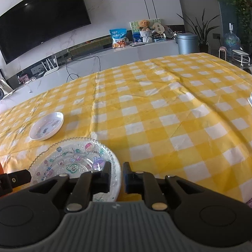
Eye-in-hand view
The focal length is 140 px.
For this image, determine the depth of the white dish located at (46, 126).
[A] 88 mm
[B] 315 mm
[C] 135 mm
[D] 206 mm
B
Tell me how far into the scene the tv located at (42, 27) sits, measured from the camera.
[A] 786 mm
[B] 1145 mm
B
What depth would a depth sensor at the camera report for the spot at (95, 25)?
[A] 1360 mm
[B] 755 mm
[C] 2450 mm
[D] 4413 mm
A
